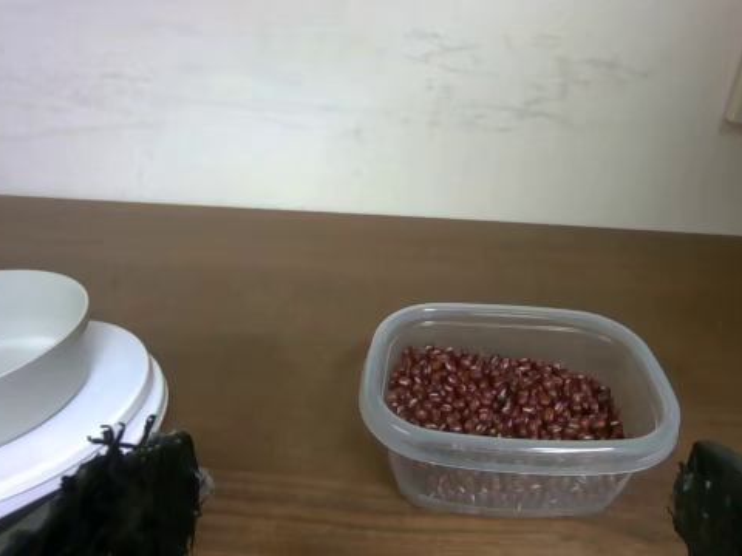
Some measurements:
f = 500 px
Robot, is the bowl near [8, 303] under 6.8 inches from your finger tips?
No.
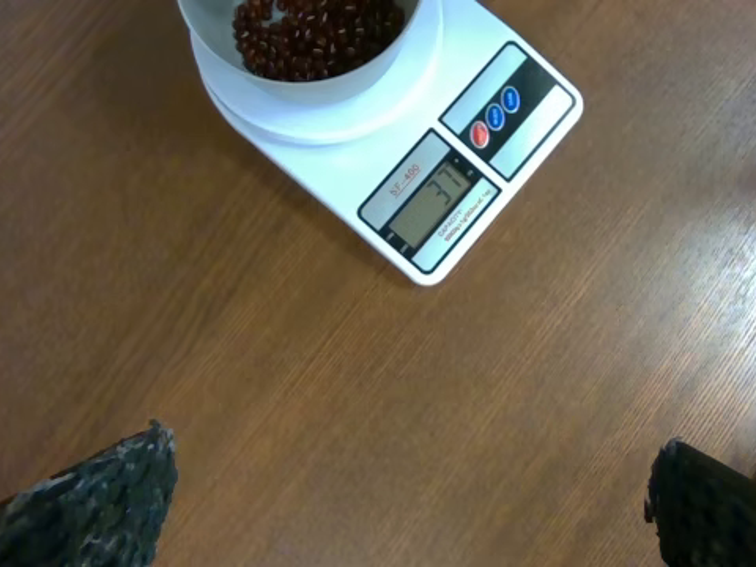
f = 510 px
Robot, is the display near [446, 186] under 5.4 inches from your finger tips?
No.
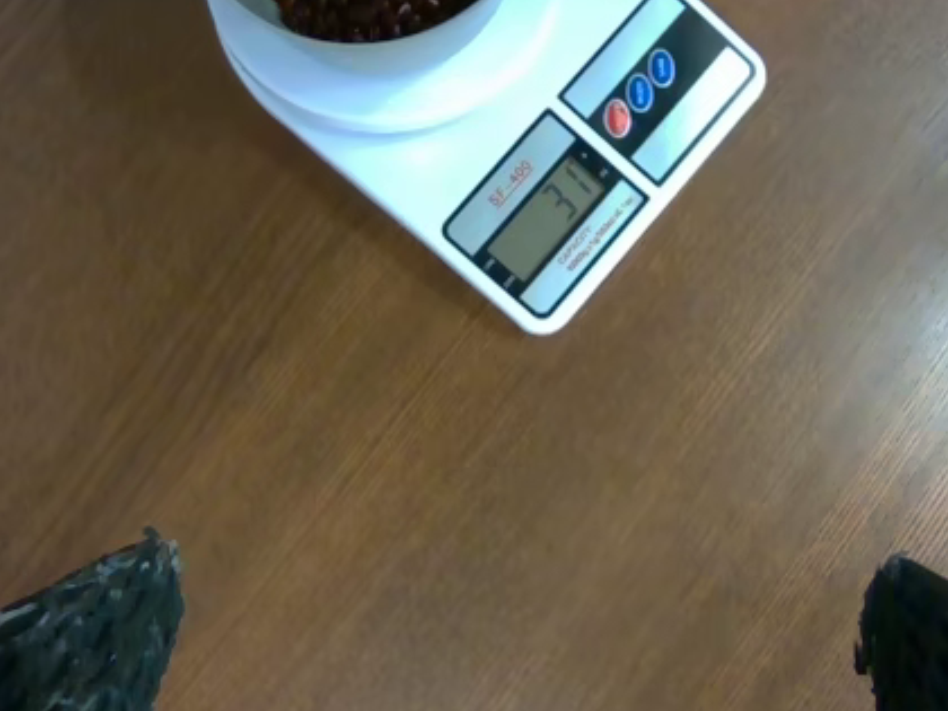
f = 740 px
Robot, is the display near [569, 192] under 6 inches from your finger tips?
No.
